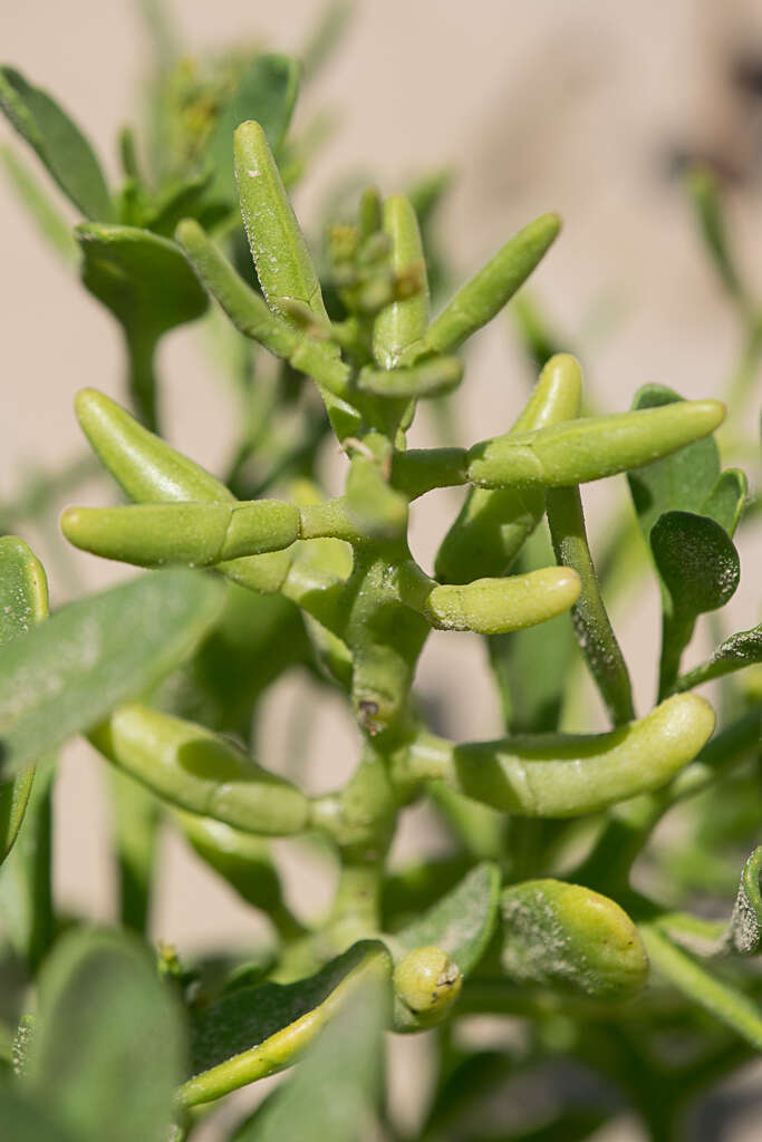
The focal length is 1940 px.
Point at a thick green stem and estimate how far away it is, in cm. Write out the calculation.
Location: (588, 605)
Opposite edges: (557, 487), (623, 720)
Apparent size = sqrt((623 - 557)**2 + (720 - 487)**2) = 242 px
True size ~ 1.7 cm
Distance = focal length * true size / apparent size = 1940 * 1.7 / 242 = 13.6 cm
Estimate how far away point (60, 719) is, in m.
0.111
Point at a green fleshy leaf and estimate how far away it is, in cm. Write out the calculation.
Location: (272, 1024)
Opposite edges: (181, 1092), (384, 950)
Apparent size = sqrt((384 - 181)**2 + (1092 - 950)**2) = 248 px
True size ~ 1.7 cm
Distance = focal length * true size / apparent size = 1940 * 1.7 / 248 = 13.3 cm
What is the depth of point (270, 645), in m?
0.177
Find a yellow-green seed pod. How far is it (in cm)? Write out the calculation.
Location: (566, 763)
Opposite edges: (398, 781), (705, 743)
Apparent size = sqrt((705 - 398)**2 + (781 - 743)**2) = 309 px
True size ~ 2.2 cm
Distance = focal length * true size / apparent size = 1940 * 2.2 / 309 = 13.8 cm
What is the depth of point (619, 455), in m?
0.118
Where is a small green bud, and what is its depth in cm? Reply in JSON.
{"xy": [427, 984], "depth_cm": 13.0}
